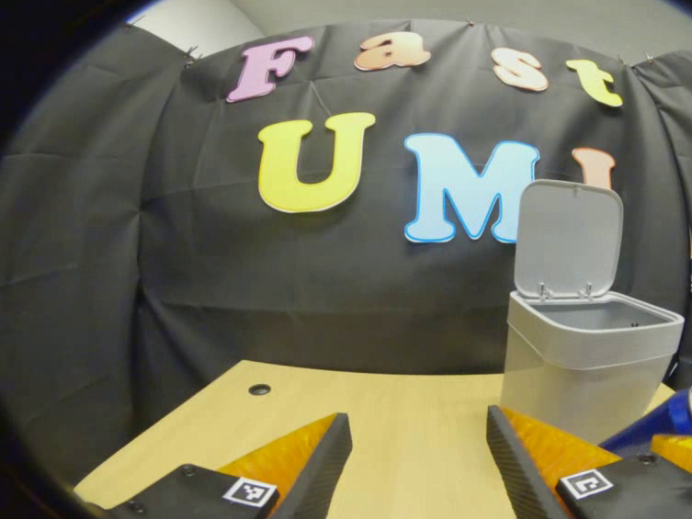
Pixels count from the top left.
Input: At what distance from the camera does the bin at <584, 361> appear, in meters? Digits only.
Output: 0.222
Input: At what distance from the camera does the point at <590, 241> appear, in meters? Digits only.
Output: 0.378
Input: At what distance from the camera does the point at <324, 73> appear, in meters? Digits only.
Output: 0.788
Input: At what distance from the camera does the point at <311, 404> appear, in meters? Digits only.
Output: 0.614
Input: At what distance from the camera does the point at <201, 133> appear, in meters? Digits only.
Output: 0.885
